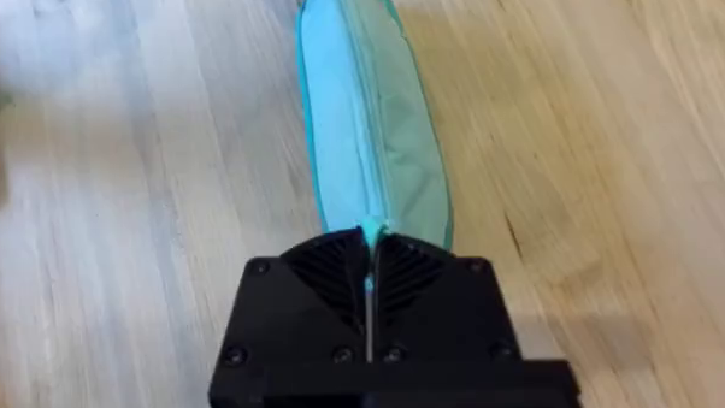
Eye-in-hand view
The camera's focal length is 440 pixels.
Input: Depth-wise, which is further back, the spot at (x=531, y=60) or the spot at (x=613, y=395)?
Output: The spot at (x=531, y=60).
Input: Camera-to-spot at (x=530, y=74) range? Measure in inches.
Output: About 12.5 inches.
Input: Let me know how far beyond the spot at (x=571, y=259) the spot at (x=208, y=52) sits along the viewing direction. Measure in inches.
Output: About 2.7 inches.
